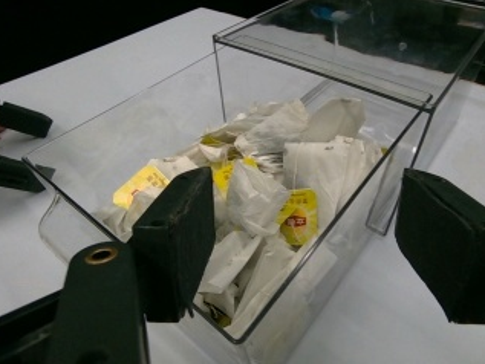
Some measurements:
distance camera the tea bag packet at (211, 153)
22.0 cm
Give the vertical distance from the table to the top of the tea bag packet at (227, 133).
6.9 cm
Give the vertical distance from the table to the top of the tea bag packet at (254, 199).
8.9 cm
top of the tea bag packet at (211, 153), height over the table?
6.1 cm
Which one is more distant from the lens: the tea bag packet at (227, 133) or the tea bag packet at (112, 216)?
the tea bag packet at (227, 133)
